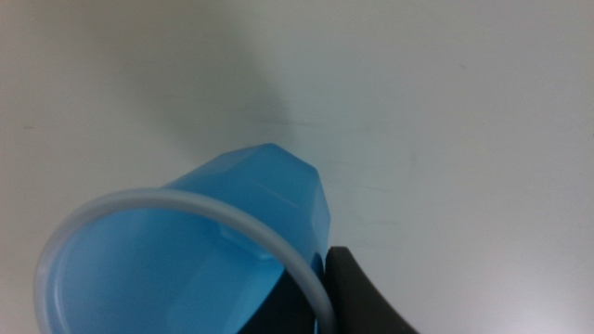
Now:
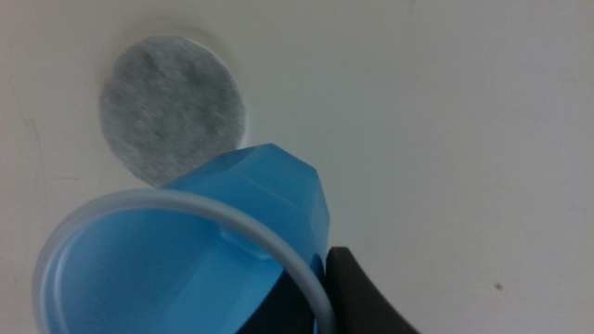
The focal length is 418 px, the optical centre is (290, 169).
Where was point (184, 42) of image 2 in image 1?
out of view
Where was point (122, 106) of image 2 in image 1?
out of view
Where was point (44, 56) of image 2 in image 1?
out of view
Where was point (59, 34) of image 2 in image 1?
out of view
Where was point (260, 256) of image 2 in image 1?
moved
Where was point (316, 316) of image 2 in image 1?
on the gripper
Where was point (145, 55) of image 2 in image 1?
out of view
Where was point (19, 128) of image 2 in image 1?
out of view
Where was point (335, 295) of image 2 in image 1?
on the gripper
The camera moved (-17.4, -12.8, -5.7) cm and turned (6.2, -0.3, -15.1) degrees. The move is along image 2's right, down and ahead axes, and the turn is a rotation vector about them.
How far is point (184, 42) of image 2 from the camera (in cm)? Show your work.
Same point in image 1: out of view, so can't triangulate
Estimated depth ≈ 23.7 cm
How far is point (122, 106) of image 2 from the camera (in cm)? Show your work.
Same point in image 1: out of view, so can't triangulate
Estimated depth ≈ 24.8 cm
